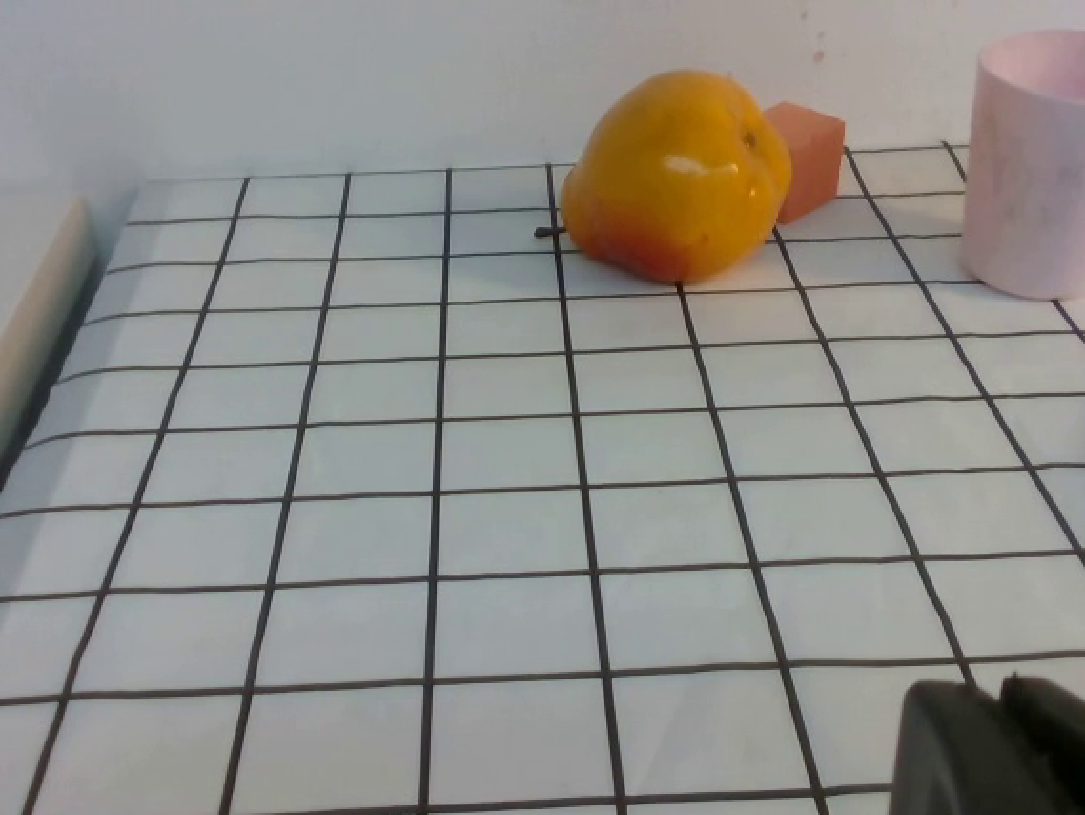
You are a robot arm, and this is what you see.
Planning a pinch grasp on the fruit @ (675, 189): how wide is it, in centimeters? Approx. 8.2 centimeters.
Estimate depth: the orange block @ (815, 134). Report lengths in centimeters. Approx. 51.5 centimeters.
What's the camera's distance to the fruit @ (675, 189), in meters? Approx. 0.444 meters.
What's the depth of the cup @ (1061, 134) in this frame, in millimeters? Approx. 423 millimeters.
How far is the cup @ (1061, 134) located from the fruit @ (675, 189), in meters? Approx. 0.139 meters.
